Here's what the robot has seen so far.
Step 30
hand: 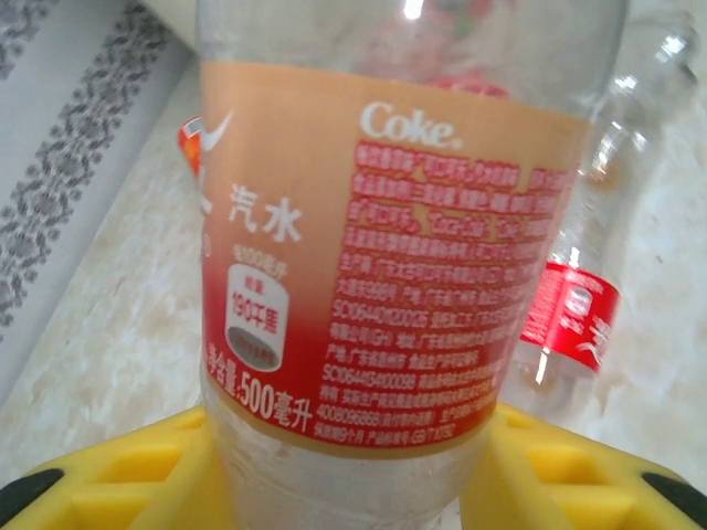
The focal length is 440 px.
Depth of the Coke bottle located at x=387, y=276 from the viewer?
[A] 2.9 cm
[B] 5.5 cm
B
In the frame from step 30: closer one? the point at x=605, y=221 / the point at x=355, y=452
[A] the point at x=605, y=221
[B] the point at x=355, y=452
B
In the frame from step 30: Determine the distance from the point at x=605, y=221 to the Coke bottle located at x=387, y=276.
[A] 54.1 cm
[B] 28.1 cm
B
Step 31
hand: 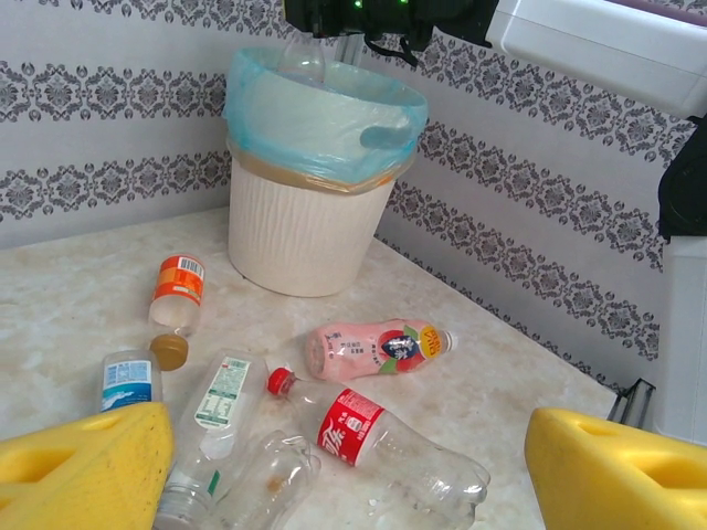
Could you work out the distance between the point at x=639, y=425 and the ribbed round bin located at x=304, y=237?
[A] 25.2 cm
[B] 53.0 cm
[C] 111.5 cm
B
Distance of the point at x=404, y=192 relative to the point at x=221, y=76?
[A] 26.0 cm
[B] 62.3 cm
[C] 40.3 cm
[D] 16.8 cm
C
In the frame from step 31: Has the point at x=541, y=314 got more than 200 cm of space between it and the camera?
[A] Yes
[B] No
B
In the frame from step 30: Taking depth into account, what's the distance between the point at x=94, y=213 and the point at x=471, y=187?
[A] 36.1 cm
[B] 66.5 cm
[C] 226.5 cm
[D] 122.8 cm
B
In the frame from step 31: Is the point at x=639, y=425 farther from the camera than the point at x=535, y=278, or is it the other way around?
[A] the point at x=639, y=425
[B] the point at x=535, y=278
B
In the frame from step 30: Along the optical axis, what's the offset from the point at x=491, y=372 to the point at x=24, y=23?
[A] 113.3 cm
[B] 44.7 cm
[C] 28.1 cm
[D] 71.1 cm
B
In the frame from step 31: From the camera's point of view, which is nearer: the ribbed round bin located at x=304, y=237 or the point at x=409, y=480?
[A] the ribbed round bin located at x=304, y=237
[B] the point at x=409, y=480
B
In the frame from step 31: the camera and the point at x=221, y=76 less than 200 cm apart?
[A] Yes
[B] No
A
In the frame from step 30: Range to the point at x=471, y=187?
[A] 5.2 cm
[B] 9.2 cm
A
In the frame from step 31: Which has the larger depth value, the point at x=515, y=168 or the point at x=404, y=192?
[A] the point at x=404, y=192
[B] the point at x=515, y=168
A
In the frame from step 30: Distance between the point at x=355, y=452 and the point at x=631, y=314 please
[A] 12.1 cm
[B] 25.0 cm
B
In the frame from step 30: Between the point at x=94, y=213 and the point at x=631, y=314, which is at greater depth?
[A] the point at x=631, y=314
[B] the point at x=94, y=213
B
